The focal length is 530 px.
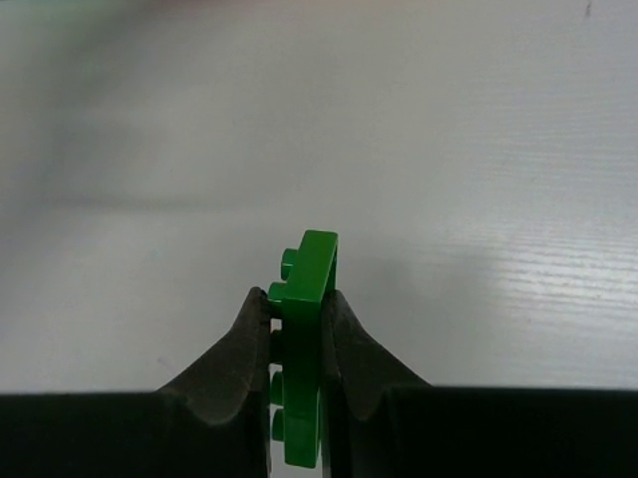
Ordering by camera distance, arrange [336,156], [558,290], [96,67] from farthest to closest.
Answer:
[96,67] > [336,156] > [558,290]

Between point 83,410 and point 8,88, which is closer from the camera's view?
point 83,410

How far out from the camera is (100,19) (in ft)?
1.22

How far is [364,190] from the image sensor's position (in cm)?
31.1

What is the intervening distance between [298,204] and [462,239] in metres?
0.10

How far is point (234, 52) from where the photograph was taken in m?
0.34

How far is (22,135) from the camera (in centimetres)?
38.3

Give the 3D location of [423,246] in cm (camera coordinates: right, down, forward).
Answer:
(5.9, 0.4, 30.0)

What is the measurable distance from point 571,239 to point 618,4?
0.13 metres

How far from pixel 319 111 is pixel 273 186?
0.177 ft

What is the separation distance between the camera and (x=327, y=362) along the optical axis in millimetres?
94

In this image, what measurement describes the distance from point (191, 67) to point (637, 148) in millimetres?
271

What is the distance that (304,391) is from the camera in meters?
0.14

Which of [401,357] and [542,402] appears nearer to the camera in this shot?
[542,402]

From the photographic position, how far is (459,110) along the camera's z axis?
0.30 m

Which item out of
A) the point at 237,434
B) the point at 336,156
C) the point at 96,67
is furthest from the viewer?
the point at 96,67

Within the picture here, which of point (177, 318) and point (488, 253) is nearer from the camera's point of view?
point (488, 253)

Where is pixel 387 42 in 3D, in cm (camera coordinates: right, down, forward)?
(4.1, -11.9, 31.4)

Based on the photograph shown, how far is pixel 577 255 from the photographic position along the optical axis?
279mm

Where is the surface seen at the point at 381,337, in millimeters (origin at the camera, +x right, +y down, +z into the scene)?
(35, 56, 303)

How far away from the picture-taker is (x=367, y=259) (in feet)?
1.01

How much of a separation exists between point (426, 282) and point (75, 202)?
24.7 cm

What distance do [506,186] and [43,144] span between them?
0.32 m
